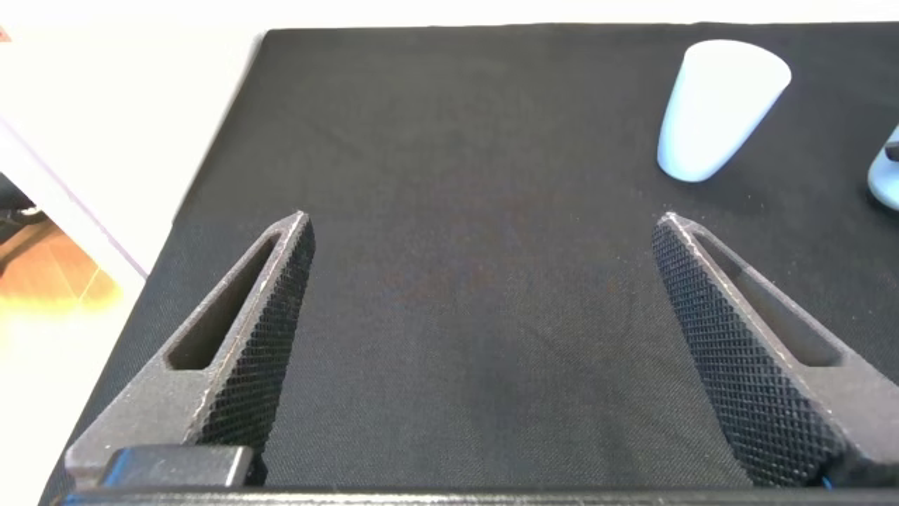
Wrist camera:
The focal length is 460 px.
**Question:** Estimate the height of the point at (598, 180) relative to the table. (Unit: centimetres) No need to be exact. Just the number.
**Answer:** 0

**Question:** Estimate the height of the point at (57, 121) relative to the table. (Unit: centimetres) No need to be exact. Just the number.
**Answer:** 8

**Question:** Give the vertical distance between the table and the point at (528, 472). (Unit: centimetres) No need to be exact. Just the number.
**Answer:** 0

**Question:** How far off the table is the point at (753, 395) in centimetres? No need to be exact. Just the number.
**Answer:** 21

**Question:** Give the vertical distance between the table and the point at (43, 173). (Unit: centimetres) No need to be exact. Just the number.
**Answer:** 6

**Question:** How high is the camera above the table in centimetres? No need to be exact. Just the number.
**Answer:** 29

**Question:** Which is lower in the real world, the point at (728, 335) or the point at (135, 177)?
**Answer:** point at (135, 177)

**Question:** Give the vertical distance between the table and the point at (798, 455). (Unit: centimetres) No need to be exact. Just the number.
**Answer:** 22

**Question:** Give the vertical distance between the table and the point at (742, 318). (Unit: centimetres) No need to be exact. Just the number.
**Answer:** 22

